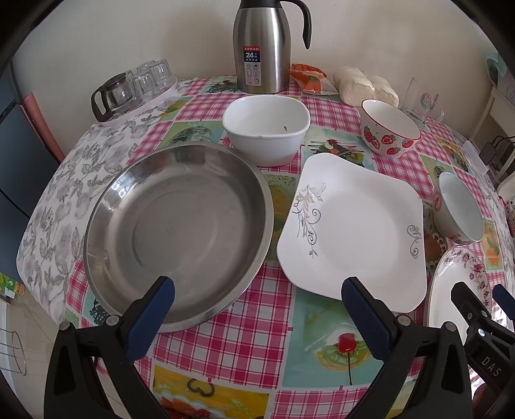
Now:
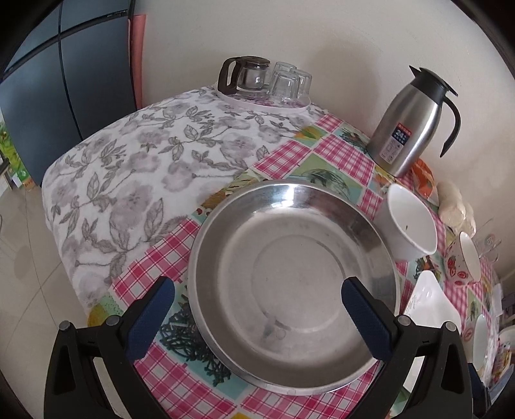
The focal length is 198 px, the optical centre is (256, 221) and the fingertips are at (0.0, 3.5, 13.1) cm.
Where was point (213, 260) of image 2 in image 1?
[102, 249]
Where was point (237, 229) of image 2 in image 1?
[111, 219]
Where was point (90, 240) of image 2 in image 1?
[50, 282]
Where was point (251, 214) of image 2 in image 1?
[121, 202]
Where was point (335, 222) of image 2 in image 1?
[193, 166]
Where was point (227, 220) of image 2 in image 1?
[103, 217]
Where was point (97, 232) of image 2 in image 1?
[52, 274]
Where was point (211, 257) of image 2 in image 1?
[99, 248]
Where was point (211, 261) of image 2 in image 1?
[100, 250]
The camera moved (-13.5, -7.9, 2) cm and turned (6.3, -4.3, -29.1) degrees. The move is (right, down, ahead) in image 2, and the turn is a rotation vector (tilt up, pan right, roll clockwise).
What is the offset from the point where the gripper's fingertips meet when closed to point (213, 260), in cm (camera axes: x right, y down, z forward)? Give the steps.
In image 1: (102, 249)
Lens distortion: too large to triangulate
Depth by eye ≈ 18.7 cm
Right of the camera ≈ -4.2 cm
Down from the camera ≈ 3.8 cm
Offset = (right, down, depth) - fingertips = (-4.2, 3.8, 18.7) - (0.0, 3.5, 13.1) = (-4.2, 0.3, 5.6) cm
Between the fingers? no
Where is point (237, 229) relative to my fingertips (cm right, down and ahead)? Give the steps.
In image 1: (111, 219)
Lens distortion: too large to triangulate
Depth by eye ≈ 21.8 cm
Right of the camera = (x - centre x) * depth / focal length = (237 - 256) * 21.8 / 198 = -2.1 cm
Down from the camera = (y - centre y) * depth / focal length = (229 - 221) * 21.8 / 198 = 0.9 cm
Offset = (right, down, depth) - fingertips = (-2.1, 0.9, 21.8) - (0.0, 3.5, 13.1) = (-2.1, -2.6, 8.7) cm
Between the fingers? no
